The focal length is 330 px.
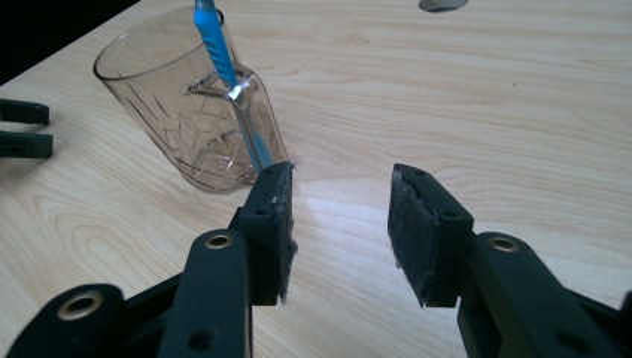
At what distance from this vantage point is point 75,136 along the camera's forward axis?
1.101 ft

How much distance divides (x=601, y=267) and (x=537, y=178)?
0.183 feet

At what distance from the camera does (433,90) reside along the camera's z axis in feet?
0.840

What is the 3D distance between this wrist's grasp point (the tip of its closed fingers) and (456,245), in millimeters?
46

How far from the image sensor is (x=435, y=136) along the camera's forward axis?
22.4 centimetres

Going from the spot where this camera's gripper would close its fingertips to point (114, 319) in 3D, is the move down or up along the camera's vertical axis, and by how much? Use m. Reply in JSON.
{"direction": "down", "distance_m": 0.017}

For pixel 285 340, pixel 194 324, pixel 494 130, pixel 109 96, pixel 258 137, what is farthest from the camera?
pixel 109 96

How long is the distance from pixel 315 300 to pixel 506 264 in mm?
122

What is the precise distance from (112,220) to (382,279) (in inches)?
7.96

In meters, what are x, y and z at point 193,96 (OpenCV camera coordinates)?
(-0.064, -0.043, 0.170)

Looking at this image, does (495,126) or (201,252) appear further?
(495,126)

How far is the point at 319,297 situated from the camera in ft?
0.557

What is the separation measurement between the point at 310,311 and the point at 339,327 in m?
0.017

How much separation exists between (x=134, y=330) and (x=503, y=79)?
0.907 ft

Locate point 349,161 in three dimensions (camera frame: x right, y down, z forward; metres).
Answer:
(0.024, -0.012, 0.226)

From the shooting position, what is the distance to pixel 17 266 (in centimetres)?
23.4

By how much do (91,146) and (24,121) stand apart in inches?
4.23

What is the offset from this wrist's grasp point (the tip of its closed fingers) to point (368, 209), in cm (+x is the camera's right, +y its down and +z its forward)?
(2.4, 1.2, 8.5)

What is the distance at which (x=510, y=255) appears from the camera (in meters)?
0.066

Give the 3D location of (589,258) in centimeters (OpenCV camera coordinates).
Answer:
(13.0, 3.8, 15.3)

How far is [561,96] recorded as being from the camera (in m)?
0.223

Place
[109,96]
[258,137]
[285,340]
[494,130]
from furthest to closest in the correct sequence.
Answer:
[109,96] → [494,130] → [258,137] → [285,340]

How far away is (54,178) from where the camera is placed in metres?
0.295

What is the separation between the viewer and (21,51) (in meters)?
0.569

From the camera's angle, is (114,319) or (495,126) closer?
(114,319)

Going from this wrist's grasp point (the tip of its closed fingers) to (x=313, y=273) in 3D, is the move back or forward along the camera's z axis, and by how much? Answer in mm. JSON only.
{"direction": "forward", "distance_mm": 67}

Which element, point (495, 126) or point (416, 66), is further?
point (416, 66)
